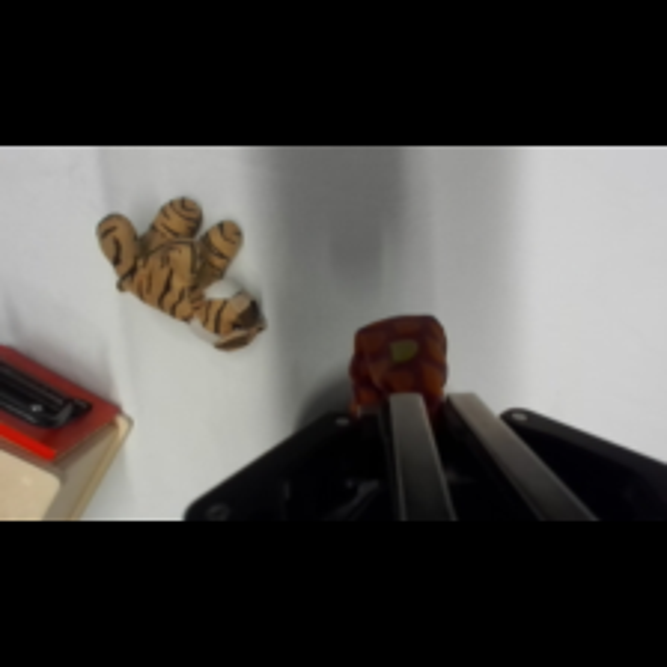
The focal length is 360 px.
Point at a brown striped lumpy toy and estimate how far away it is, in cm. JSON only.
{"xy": [180, 272], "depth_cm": 27.0}
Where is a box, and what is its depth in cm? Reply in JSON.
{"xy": [46, 439], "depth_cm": 25.9}
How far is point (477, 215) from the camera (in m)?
0.338
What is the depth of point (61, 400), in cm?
28.1
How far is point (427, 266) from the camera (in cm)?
34.1
